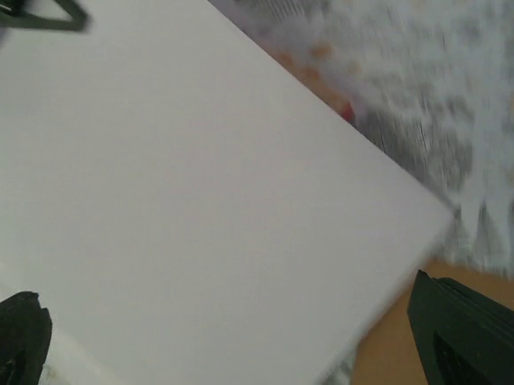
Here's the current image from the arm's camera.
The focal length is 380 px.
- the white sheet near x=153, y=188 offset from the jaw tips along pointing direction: 24 centimeters
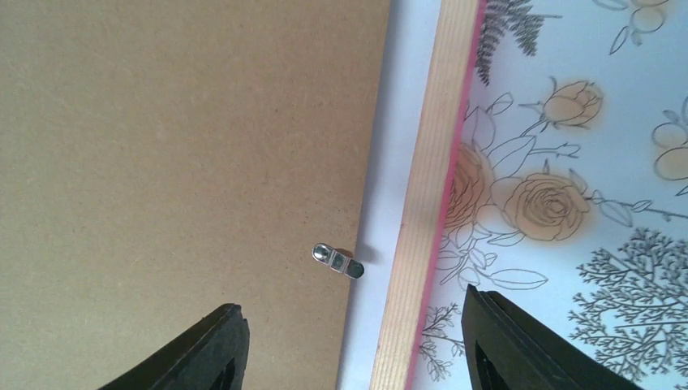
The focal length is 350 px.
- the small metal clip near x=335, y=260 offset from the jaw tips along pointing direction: 6 centimeters
